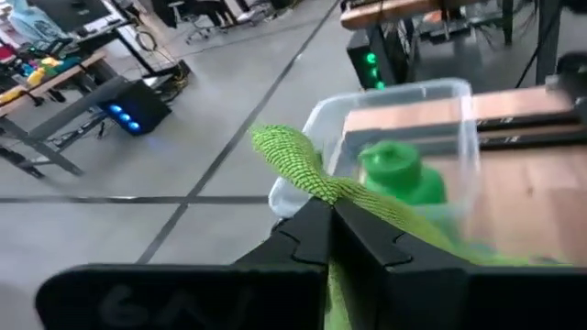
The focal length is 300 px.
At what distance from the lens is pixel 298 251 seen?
62 mm

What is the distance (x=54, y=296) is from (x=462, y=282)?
0.053 metres

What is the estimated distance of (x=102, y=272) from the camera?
3.7cm

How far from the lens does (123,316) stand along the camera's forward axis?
0.129 ft

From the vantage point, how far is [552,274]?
3.8cm

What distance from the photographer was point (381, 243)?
0.067 m

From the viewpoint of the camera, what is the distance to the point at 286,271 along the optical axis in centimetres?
3.7

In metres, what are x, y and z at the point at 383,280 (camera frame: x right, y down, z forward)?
(0.017, 0.022, 0.059)

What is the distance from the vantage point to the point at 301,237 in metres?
0.068

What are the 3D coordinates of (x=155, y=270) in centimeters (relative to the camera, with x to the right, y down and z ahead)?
(-1.8, 1.3, 3.7)

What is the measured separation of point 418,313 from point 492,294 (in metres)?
0.013

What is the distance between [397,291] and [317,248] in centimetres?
1.7

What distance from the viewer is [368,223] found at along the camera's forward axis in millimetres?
78

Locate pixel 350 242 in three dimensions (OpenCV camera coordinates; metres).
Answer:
(0.014, 0.019, 0.075)

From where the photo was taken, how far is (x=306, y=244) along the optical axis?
6.5cm

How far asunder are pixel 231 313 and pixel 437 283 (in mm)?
30

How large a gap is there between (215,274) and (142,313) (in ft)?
0.041
